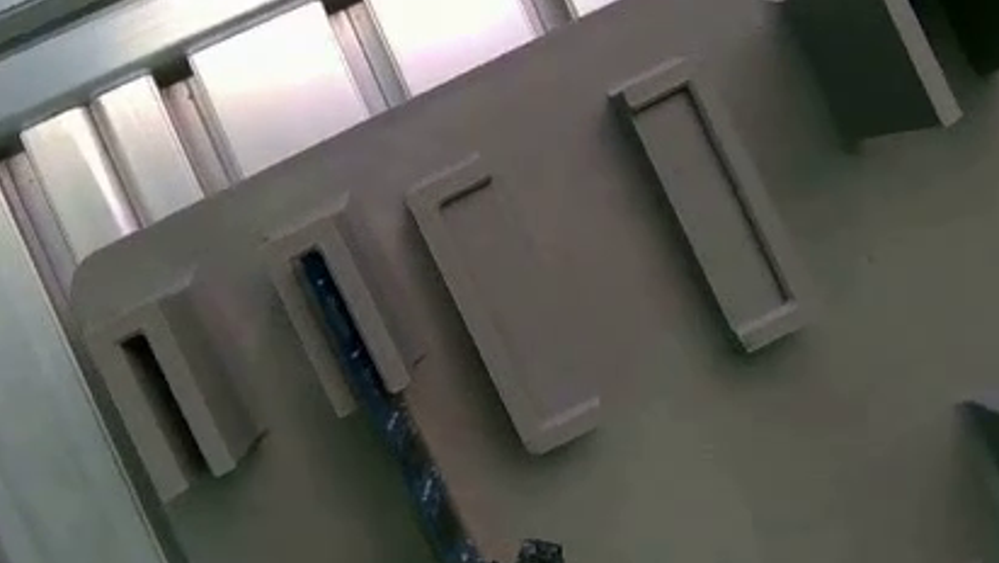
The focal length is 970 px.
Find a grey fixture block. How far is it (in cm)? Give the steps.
Position in the image: (680, 122)
Edges: (655, 72), (785, 335)
Apparent size = √((785 − 655)² + (335 − 72)²) = 293 px
Real size ≈ 5.8 cm
Depth = focal length × real size ÷ apparent size = 970 × 5.8 ÷ 293 = 19.2 cm
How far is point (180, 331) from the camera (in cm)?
18.2
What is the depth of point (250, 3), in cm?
20.6
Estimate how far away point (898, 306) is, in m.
0.203
